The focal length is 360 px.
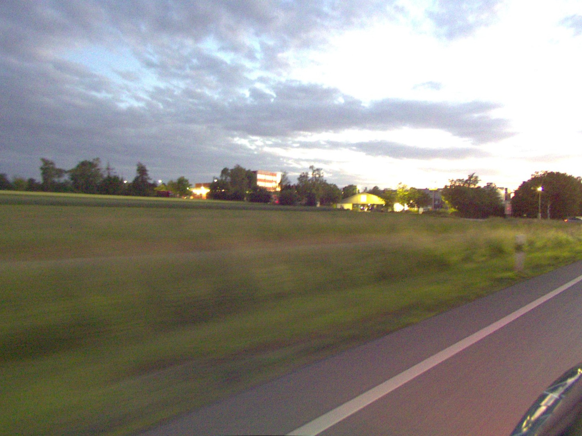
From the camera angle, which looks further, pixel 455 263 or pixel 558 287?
pixel 455 263

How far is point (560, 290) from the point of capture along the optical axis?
769 cm

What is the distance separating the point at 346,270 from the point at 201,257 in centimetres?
329

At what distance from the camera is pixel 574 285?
27.1ft

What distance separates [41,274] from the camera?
16.0ft

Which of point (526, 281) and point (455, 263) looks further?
point (455, 263)

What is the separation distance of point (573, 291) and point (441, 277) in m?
2.40

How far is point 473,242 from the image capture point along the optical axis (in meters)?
13.7

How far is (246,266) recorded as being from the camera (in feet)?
20.6

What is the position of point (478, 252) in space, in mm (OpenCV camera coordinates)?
(6493, 1149, 13139)

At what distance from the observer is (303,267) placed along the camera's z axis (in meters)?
8.37

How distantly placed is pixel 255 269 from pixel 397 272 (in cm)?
375

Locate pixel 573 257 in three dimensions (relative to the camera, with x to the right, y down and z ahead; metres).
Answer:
(10.30, 1.39, 14.02)

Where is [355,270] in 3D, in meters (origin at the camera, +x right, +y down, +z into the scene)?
(1.43, 1.13, 8.28)

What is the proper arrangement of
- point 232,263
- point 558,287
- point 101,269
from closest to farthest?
point 101,269, point 232,263, point 558,287

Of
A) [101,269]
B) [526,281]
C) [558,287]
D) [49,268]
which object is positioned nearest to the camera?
[49,268]

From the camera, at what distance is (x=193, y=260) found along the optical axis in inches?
258

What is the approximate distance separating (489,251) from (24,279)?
46.3ft

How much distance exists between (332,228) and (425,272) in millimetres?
7453

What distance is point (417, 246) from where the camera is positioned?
10412 mm

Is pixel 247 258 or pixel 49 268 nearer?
pixel 49 268

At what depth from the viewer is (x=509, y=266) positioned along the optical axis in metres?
11.1

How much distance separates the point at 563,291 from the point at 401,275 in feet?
10.4
